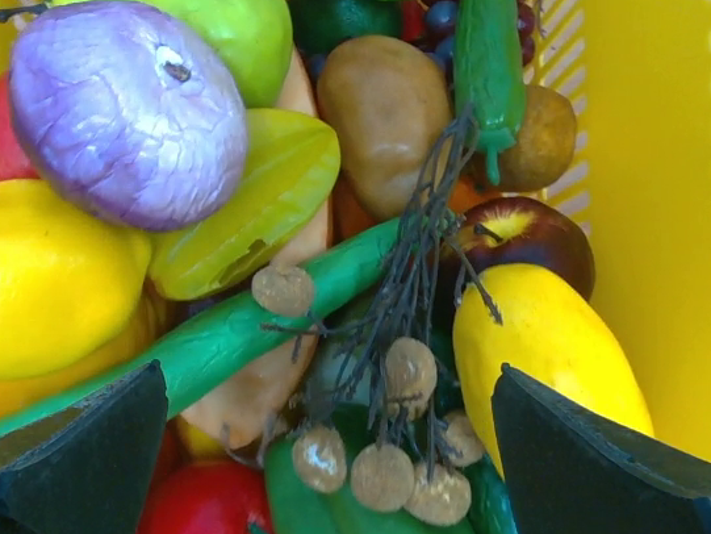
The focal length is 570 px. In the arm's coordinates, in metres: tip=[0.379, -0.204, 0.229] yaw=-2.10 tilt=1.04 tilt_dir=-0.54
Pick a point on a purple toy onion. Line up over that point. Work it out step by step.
Purple toy onion: at (129, 116)
Going straight down, the gripper lands at: (322, 385)
Error right in the image ≈ -0.056 m
Error up in the image ≈ 0.069 m
Image right, in the arm's axes = (cos(yaw), sin(yaw)) = (cos(-2.10), sin(-2.10)) = (-0.505, -0.863)
Image up, in the arm's axes = (-sin(yaw), cos(yaw)) = (0.863, -0.505)
Move = error right × image right + error up × image up = -0.056 × (-0.505, -0.863) + 0.069 × (0.863, -0.505) = (0.088, 0.013) m
Target = tip + move = (0.379, -0.204) + (0.088, 0.013) = (0.467, -0.191) m
Length of the move = √(0.088² + 0.013²) = 0.089 m
Lined up before moving (within 0.02 m)? 0.089 ≥ 0.02, so no
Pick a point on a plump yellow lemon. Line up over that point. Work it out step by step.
Plump yellow lemon: at (5, 286)
Going straight down, the gripper lands at: (322, 385)
Error right in the image ≈ -0.098 m
Error up in the image ≈ 0.027 m
Image right, in the arm's axes = (cos(yaw), sin(yaw)) = (cos(-2.10), sin(-2.10)) = (-0.505, -0.863)
Image up, in the arm's axes = (-sin(yaw), cos(yaw)) = (0.863, -0.505)
Move = error right × image right + error up × image up = -0.098 × (-0.505, -0.863) + 0.027 × (0.863, -0.505) = (0.073, 0.071) m
Target = tip + move = (0.379, -0.204) + (0.073, 0.071) = (0.452, -0.133) m
Length of the move = √(0.073² + 0.071²) = 0.102 m
Lined up before moving (within 0.02 m)? 0.102 ≥ 0.02, so no
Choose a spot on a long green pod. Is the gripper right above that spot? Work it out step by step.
Long green pod: at (489, 82)
Going straight down, the gripper lands at: (322, 385)
Error right in the image ≈ 0.071 m
Error up in the image ≈ 0.133 m
Image right, in the arm's axes = (cos(yaw), sin(yaw)) = (cos(-2.10), sin(-2.10)) = (-0.505, -0.863)
Image up, in the arm's axes = (-sin(yaw), cos(yaw)) = (0.863, -0.505)
Move = error right × image right + error up × image up = 0.071 × (-0.505, -0.863) + 0.133 × (0.863, -0.505) = (0.079, -0.128) m
Target = tip + move = (0.379, -0.204) + (0.079, -0.128) = (0.458, -0.332) m
Length of the move = √(0.079² + (-0.128)²) = 0.150 m
Lined up (within 0.02 m)? 0.150 ≥ 0.02, so no
